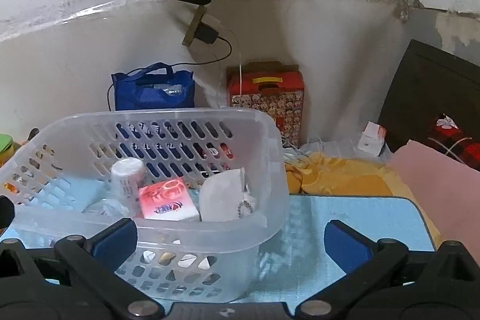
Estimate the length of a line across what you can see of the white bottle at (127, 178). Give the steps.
True size ≈ 6.0 cm
Edge pixels: (125, 208), (129, 157)
Size in the image = √((129 − 125)² + (208 − 157)²) = 51 px
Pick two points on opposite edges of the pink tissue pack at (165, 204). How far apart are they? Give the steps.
True size ≈ 5.3 cm
Edge pixels: (141, 210), (191, 198)
Size in the image = √((191 − 141)² + (210 − 198)²) = 51 px
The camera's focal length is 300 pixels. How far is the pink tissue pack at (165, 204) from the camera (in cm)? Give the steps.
Depth = focal length × true size ÷ size in the image = 300 × 5.3 ÷ 51 = 31.2 cm
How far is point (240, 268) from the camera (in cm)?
21.8
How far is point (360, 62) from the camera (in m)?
1.008
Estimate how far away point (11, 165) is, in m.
0.254
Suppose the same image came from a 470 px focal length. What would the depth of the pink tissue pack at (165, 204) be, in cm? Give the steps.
Depth = focal length × true size ÷ size in the image = 470 × 5.3 ÷ 51 = 48.8 cm
